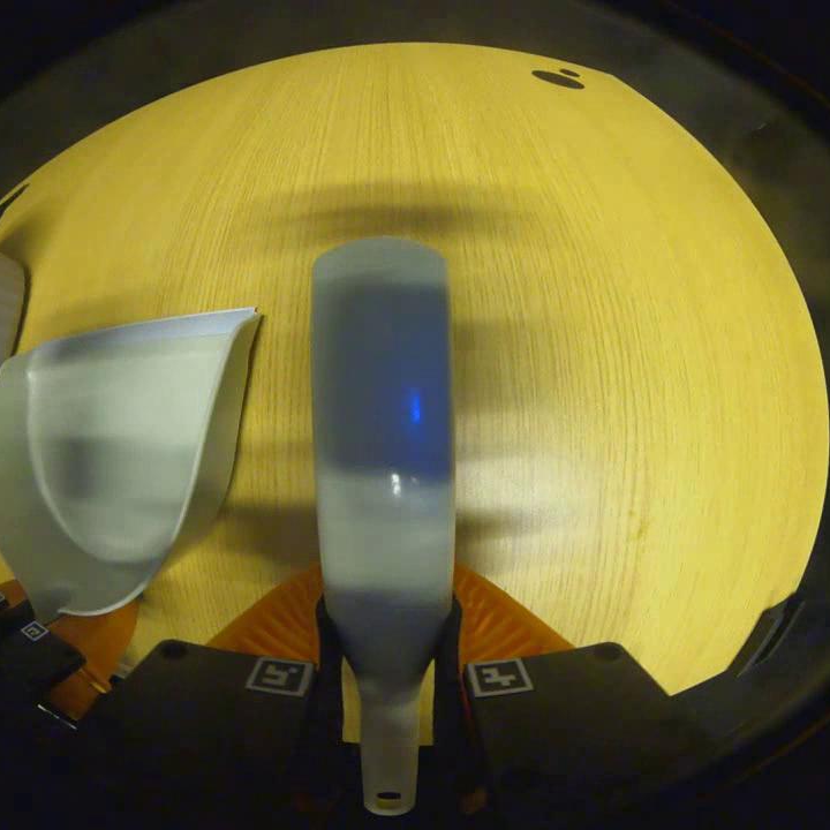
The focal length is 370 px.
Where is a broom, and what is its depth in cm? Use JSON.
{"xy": [383, 461], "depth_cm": 8.7}
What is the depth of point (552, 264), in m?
0.15
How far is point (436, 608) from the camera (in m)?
0.09
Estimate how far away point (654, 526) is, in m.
0.13
